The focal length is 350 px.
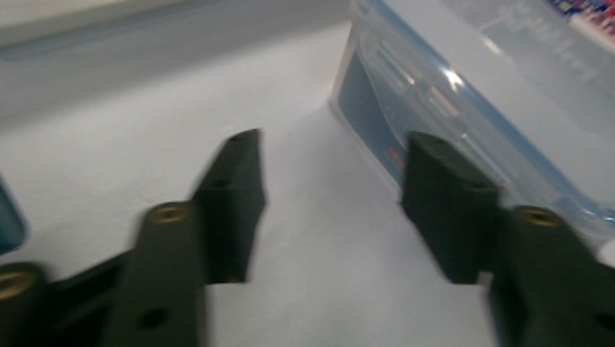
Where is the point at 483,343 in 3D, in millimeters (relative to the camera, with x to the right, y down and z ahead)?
(70, 67, 136)

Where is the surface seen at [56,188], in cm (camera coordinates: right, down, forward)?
(-9.8, 0.6, 13.6)

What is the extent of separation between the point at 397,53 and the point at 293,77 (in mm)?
79

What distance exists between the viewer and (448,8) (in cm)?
12.6

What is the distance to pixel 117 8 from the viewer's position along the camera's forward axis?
175mm

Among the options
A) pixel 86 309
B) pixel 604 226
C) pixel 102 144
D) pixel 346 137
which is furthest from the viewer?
pixel 346 137

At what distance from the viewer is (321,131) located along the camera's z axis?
0.172 meters

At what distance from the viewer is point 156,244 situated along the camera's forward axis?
66 millimetres

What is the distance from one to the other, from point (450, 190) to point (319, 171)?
84 mm

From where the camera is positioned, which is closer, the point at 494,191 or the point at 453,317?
the point at 494,191

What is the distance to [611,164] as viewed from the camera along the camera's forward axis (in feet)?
0.342

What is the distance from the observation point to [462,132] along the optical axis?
4.29 inches

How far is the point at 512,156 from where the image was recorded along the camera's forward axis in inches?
4.02

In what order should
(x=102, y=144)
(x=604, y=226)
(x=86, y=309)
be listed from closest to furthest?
(x=86, y=309) < (x=604, y=226) < (x=102, y=144)

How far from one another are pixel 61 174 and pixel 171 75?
0.221 ft

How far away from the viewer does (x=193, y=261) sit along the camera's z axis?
62 millimetres

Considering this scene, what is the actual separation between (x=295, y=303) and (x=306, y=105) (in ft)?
0.317

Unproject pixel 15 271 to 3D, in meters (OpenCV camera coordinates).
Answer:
(-0.051, 0.017, 0.061)

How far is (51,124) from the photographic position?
0.148 metres

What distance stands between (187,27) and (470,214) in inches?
6.99

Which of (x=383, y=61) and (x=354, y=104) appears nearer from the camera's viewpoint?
(x=383, y=61)

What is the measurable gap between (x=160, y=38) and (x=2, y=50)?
0.069 m

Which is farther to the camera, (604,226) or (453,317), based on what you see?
(453,317)
